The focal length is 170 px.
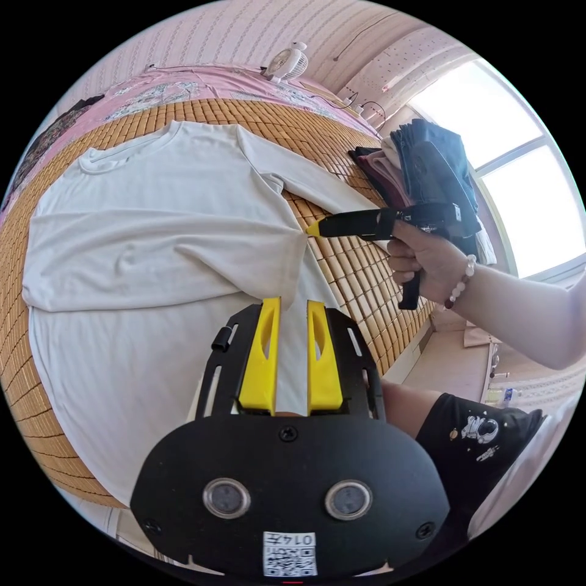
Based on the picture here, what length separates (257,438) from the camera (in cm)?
4.4

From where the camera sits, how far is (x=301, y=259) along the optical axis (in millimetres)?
224

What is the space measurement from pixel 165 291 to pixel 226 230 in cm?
10.2

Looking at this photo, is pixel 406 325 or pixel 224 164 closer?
pixel 224 164

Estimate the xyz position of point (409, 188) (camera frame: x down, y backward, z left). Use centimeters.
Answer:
(-26.5, -30.9, -27.8)

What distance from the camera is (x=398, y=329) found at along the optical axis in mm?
301

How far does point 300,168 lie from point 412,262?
0.268m

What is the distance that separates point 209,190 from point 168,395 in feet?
0.847

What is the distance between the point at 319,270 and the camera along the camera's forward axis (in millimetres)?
236

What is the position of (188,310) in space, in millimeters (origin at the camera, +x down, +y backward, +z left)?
(12, -160, 110)

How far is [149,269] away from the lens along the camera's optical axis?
146mm

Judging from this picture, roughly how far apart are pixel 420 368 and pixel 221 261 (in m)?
1.527

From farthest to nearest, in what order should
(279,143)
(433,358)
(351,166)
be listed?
1. (433,358)
2. (351,166)
3. (279,143)

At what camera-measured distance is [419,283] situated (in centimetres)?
17.2

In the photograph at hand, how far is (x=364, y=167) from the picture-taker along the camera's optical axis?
381 millimetres

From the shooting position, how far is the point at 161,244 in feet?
0.514

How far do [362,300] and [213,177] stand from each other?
0.990ft

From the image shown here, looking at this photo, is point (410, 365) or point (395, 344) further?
point (410, 365)

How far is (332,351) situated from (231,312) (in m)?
0.131

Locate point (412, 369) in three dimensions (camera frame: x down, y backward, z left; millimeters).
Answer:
(572, -1129, -956)

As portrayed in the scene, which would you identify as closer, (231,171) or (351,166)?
(231,171)

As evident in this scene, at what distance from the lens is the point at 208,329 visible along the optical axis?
0.540ft

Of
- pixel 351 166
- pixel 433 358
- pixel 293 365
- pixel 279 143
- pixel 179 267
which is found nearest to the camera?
pixel 179 267
